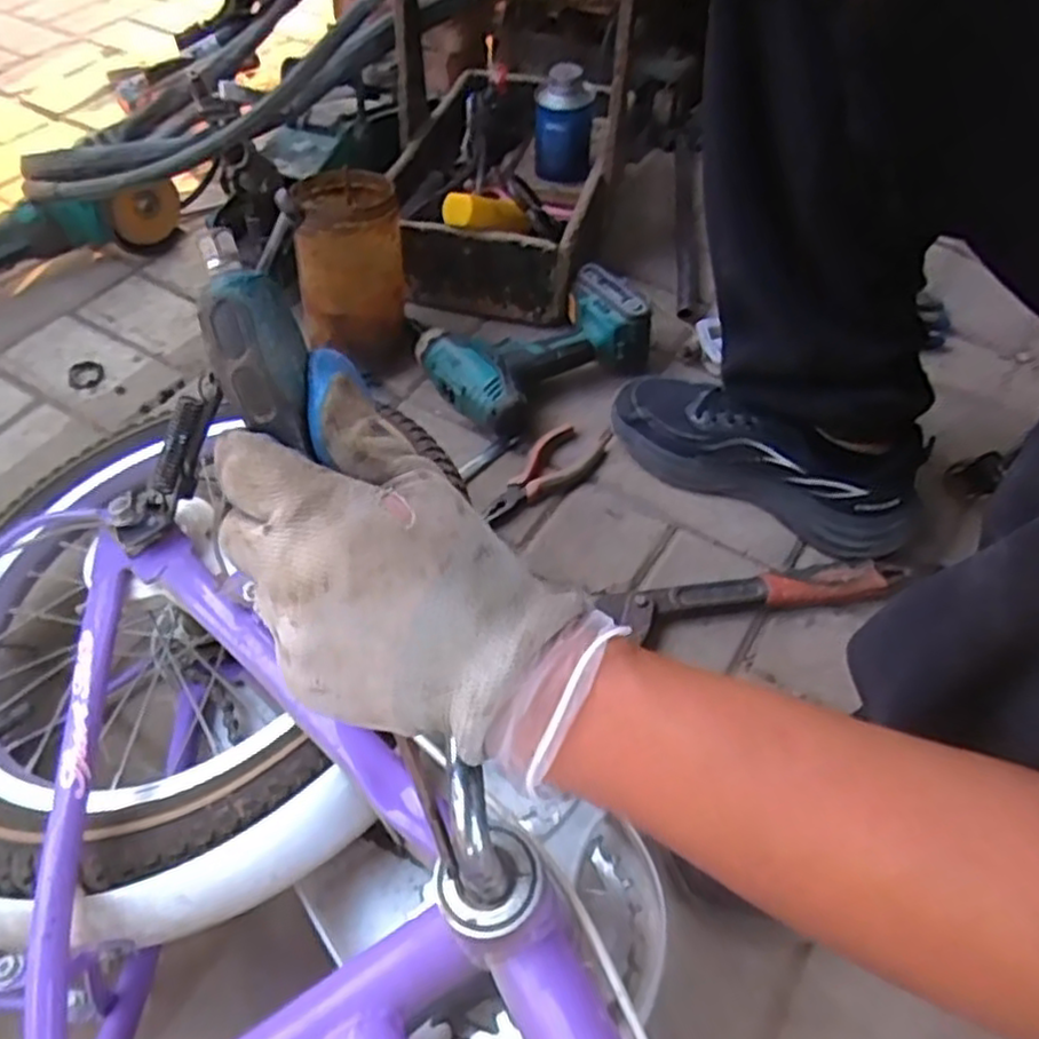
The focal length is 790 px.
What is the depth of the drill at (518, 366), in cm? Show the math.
Endpoints: (438, 393), (650, 306)
Physical size ≈ 22.9 cm
Size in the image = √((650 − 438)² + (393 − 306)²) = 229 px
Depth = focal length × physical size ÷ size in the image = 790 × 22.9 ÷ 229 = 79.0 cm
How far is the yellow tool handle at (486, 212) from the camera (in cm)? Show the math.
Endpoints: (441, 209), (529, 220)
Physical size ≈ 9.0 cm
Size in the image = √((529 − 441)² + (220 − 209)²) = 89 px
Depth = focal length × physical size ÷ size in the image = 790 × 9.0 ÷ 89 = 79.9 cm
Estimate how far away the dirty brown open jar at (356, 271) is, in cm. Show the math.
Endpoints: (340, 169), (363, 369)
Physical size ≈ 19.9 cm
Size in the image = √((363 − 340)² + (369 − 169)²) = 201 px
Depth = focal length × physical size ÷ size in the image = 790 × 19.9 ÷ 201 = 78.2 cm
